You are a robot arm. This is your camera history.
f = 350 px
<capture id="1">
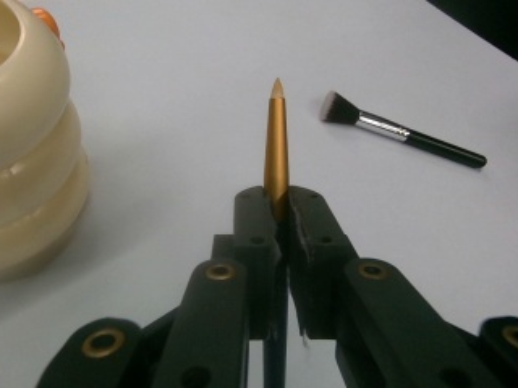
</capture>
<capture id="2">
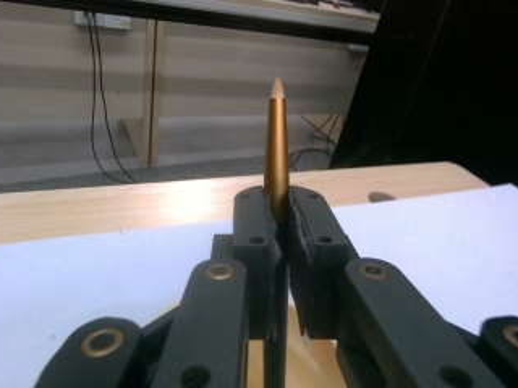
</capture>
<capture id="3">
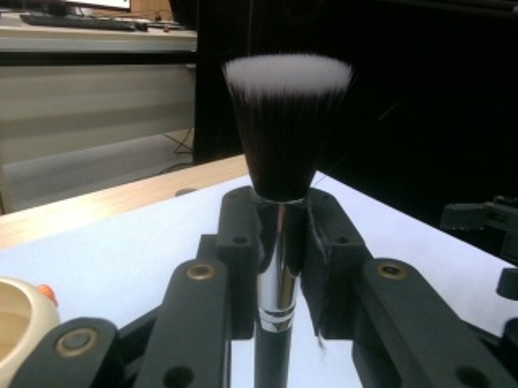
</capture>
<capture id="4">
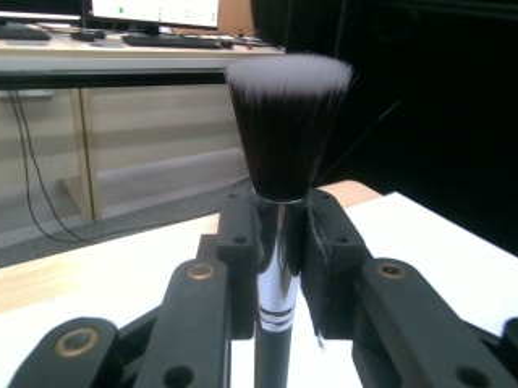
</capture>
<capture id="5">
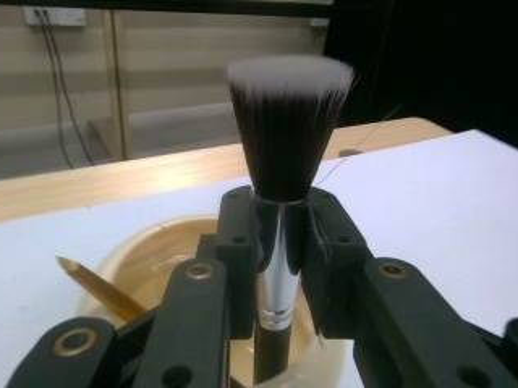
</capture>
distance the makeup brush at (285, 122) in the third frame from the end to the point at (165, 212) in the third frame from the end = 430 mm
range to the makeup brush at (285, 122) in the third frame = 76 mm
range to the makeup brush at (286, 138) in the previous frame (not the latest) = 78 mm
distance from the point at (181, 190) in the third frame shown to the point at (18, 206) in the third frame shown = 1253 mm
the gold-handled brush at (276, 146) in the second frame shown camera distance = 122 mm
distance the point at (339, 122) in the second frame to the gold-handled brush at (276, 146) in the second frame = 1997 mm
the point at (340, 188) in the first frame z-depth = 258 mm
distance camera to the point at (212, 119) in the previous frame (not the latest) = 1723 mm
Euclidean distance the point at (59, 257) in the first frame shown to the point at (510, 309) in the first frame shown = 278 mm
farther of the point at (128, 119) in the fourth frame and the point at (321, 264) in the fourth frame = The point at (128, 119) in the fourth frame
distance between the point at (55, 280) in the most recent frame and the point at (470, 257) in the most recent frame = 343 mm
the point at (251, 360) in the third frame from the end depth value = 308 mm
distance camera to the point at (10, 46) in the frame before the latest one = 1078 mm
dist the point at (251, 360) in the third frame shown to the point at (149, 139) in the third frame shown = 1986 mm
